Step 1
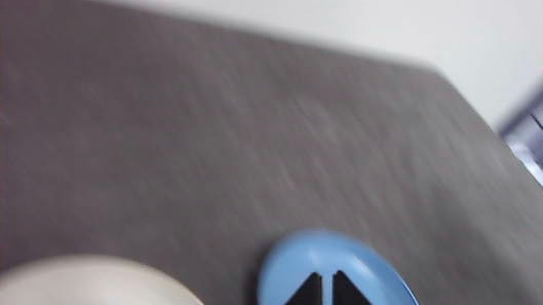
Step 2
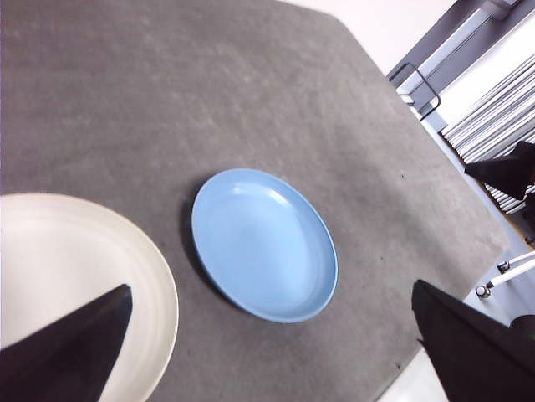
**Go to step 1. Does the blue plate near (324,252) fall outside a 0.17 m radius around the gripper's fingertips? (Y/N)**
Y.

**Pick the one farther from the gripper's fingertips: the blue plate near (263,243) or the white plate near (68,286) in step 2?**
The blue plate.

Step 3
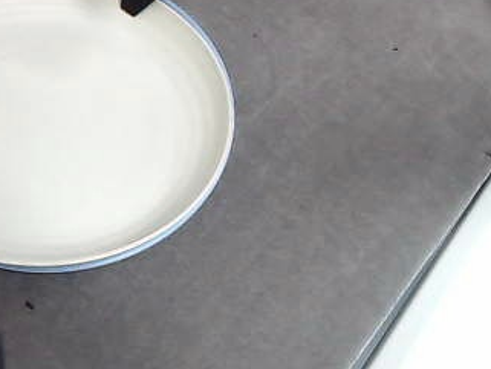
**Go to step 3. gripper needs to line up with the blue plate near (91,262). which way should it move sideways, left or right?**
Left.

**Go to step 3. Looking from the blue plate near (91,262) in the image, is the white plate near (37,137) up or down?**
Up.

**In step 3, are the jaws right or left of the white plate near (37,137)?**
Right.

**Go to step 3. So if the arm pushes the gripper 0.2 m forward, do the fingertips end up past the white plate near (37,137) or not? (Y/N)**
N.

